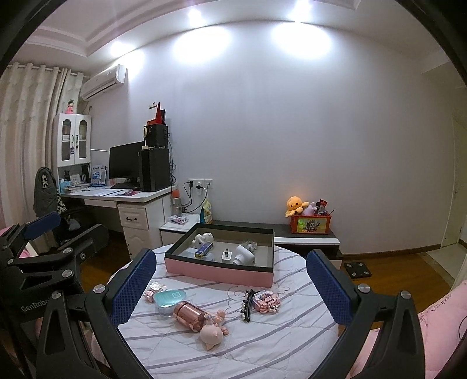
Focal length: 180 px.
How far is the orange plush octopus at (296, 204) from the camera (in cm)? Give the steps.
True size ≈ 15.2 cm
Edge pixels: (291, 215), (300, 198)
Size in pixels = √((300 − 291)² + (215 − 198)²) = 19 px
Distance from the camera = focal length × true size / size in pixels = 180 × 15.2 / 19 = 144.0 cm
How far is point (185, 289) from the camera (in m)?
0.37
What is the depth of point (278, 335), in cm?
24.1
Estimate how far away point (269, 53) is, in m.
1.25
